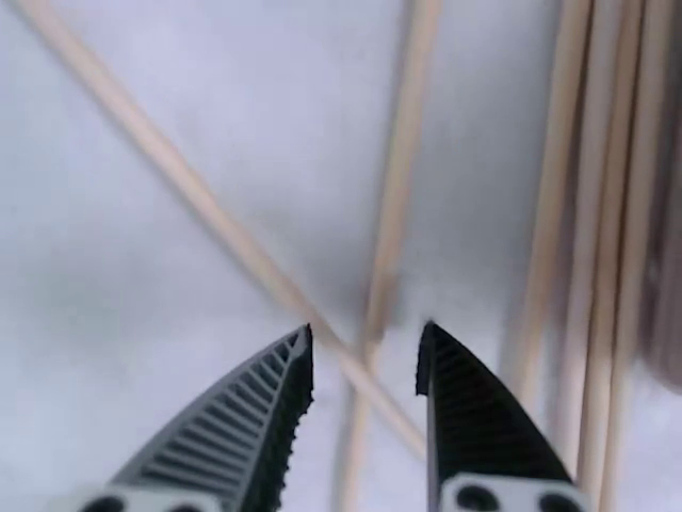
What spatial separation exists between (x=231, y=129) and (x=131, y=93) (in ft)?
0.083

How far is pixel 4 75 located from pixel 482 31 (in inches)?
4.53

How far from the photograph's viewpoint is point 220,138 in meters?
0.121

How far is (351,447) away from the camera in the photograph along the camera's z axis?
0.153 meters

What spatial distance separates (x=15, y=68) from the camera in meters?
0.117

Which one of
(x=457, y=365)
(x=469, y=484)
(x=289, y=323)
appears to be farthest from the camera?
(x=289, y=323)

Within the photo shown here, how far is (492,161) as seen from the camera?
120mm

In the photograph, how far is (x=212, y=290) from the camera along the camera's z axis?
135 mm

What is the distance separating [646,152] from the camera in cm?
11.5

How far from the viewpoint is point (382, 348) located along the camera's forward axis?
140 millimetres

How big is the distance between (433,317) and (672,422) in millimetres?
79

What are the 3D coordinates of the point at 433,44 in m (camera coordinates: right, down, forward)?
(0.021, -0.049, 0.112)

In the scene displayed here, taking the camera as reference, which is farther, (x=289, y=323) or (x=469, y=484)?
(x=289, y=323)

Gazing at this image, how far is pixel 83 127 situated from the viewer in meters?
0.122

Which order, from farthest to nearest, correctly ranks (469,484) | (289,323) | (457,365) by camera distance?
(289,323) → (457,365) → (469,484)

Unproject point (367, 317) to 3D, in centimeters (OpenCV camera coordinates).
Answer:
(0.7, 1.7, 13.7)

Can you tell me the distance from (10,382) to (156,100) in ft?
0.330

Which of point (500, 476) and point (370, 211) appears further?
point (370, 211)

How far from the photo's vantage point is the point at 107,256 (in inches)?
5.26

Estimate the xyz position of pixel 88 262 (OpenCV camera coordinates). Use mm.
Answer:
(-71, 2, 135)

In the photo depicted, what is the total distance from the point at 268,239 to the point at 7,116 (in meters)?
0.071

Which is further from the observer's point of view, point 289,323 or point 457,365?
point 289,323
